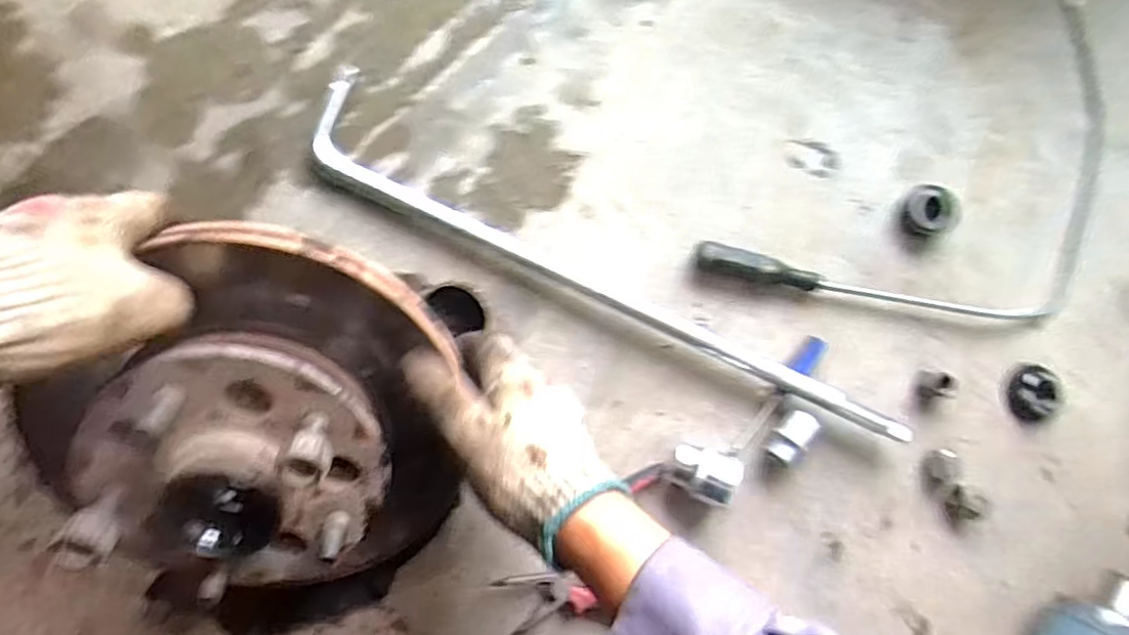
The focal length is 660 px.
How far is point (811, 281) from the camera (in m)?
0.518
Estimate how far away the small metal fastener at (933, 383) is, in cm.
52.1
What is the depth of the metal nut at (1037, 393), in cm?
53.2
